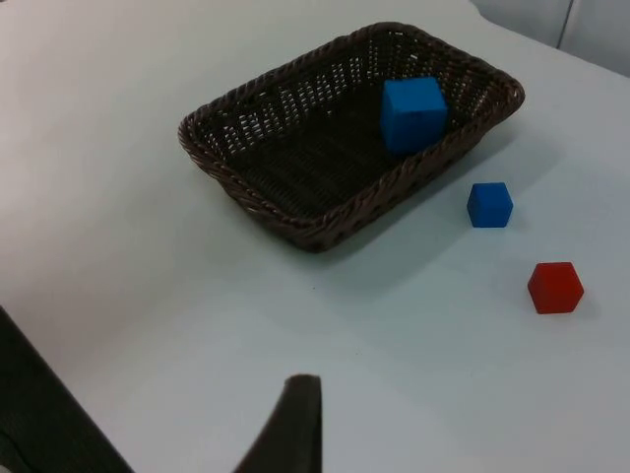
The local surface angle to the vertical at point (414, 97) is 88 deg.
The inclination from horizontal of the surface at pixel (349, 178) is 1 deg.
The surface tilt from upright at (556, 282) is 81 deg.
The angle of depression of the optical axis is 46 deg.
